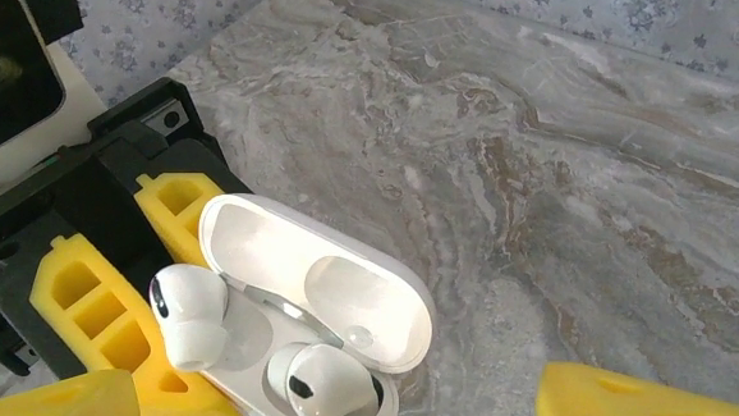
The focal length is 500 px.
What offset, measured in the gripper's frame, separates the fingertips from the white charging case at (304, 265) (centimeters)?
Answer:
0.7 cm to the left; 1.3 cm up; 2.3 cm forward
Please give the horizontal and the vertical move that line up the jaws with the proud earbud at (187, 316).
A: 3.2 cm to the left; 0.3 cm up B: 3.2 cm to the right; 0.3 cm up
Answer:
A
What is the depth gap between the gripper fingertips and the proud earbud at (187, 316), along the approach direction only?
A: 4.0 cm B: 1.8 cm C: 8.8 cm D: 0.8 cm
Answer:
B
